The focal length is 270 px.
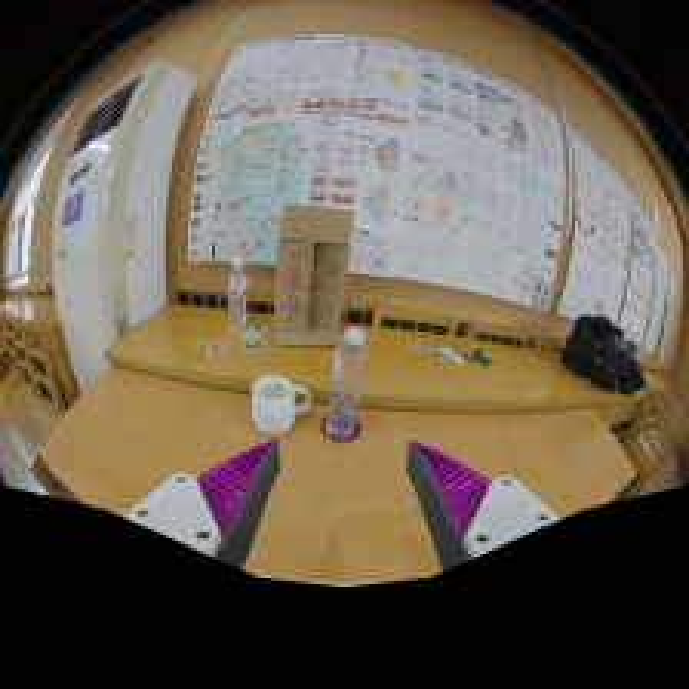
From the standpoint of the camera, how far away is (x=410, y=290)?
1.037 m

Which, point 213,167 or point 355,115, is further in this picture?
point 213,167

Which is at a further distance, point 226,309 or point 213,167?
point 226,309

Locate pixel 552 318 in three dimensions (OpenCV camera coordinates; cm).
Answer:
(107.3, -13.1, 107.8)

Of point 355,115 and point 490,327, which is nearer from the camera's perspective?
point 355,115

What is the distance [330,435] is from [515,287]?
3.335 ft

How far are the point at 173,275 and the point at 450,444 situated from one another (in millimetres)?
1206

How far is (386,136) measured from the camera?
2.513 ft

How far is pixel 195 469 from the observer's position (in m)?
0.397

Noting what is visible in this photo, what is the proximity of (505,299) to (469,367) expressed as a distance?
461mm

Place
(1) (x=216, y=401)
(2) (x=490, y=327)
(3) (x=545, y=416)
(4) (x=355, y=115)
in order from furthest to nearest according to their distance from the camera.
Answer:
(2) (x=490, y=327)
(4) (x=355, y=115)
(3) (x=545, y=416)
(1) (x=216, y=401)

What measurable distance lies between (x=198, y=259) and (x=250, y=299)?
0.956 ft

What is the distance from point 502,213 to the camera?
87.4 centimetres

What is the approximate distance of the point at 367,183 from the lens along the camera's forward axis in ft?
2.785

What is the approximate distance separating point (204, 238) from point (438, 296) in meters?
0.981

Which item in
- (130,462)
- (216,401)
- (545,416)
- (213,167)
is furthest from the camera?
(213,167)

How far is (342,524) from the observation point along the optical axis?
361 mm

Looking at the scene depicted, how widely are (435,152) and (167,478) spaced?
1.251 m

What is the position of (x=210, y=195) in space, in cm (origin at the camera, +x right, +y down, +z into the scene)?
(-52.7, -58.2, 84.0)

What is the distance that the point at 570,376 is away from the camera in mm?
859

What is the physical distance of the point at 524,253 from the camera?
94.2 cm

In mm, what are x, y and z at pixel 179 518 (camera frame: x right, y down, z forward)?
(-56, 59, 62)

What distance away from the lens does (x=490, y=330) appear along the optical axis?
109.2 centimetres
